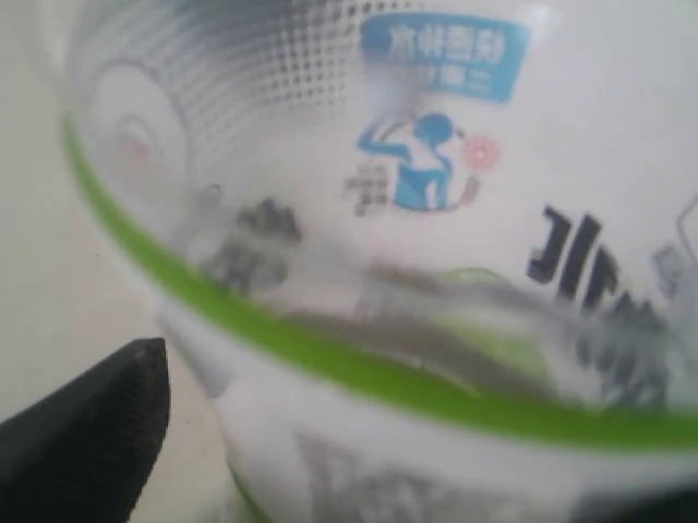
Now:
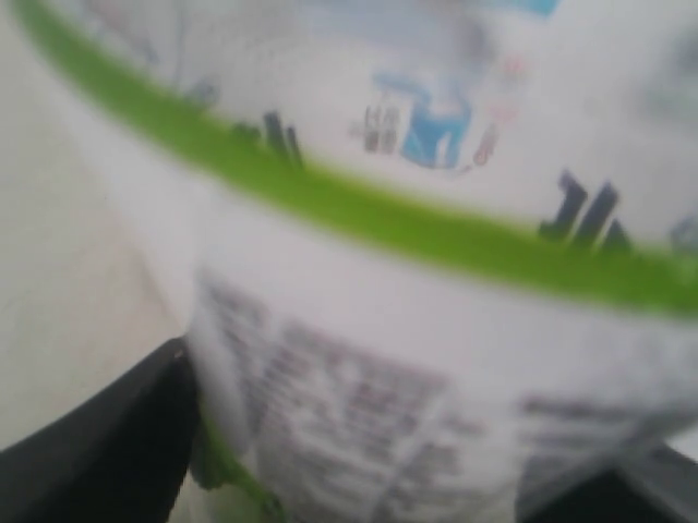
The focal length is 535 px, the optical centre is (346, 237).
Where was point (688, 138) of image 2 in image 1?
out of view
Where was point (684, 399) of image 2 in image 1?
out of view
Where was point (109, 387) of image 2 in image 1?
on the gripper
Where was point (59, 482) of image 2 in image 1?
on the gripper
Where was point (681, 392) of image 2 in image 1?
out of view
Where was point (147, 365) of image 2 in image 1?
on the gripper
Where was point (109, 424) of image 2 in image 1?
on the gripper
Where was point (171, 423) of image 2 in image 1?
on the gripper
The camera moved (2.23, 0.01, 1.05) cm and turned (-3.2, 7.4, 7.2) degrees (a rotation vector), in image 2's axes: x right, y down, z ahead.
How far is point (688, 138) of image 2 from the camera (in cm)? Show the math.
In image 1: out of view, so can't triangulate
Depth ≈ 25.6 cm
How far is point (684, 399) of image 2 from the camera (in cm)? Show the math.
In image 1: out of view, so can't triangulate
Depth ≈ 16.8 cm
